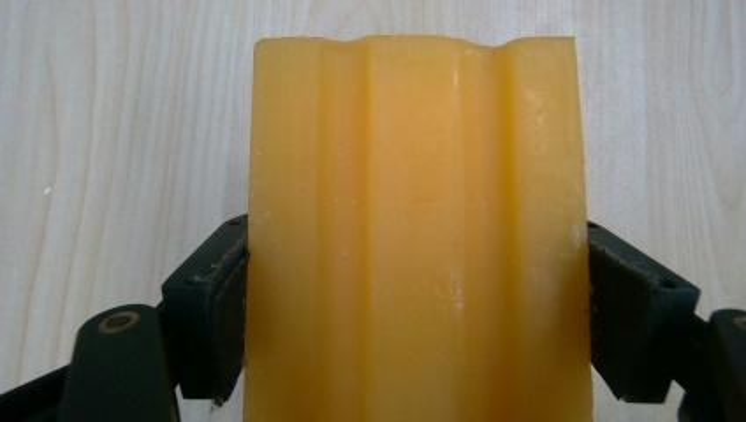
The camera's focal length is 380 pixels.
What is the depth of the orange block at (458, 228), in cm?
7.7
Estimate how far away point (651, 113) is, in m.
0.171
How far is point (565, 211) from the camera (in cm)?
7.6
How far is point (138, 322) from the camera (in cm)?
6.3
